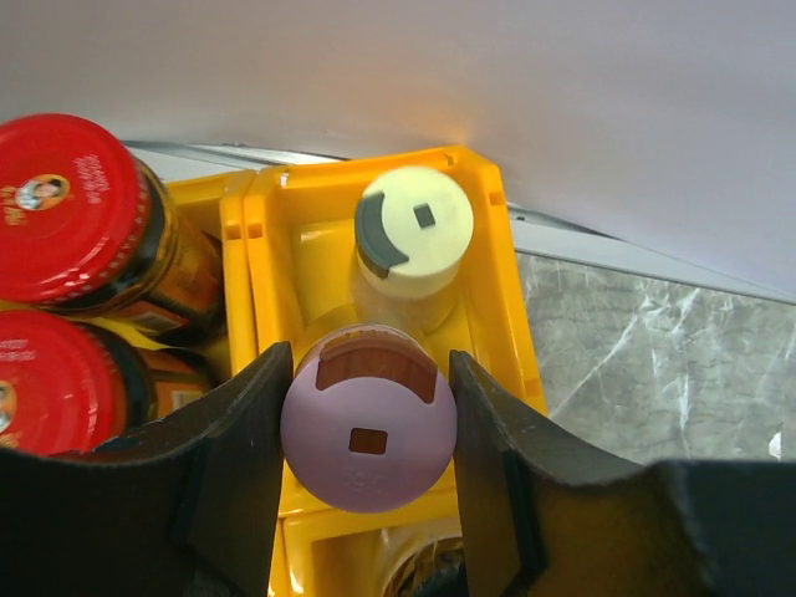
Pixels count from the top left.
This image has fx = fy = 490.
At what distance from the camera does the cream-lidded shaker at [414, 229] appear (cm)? Its depth is about 18.9 cm.
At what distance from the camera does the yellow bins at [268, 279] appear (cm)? Its depth is about 21.6 cm.
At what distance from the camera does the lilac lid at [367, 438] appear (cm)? Its depth is about 11.5 cm.
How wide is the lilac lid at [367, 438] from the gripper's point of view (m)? Approximately 0.043 m.
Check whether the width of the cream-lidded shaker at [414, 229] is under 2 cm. No.
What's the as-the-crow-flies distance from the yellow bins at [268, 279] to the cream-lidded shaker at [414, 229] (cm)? About 7.1 cm.
